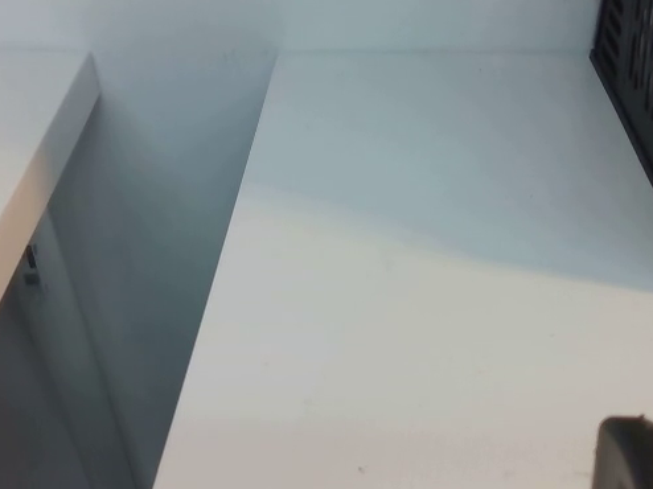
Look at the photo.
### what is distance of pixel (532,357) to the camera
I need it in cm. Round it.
~34 cm

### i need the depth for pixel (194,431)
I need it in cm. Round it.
~31 cm

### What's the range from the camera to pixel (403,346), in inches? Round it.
~14 in

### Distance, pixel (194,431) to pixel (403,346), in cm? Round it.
~10 cm

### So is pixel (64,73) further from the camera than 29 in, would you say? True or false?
false

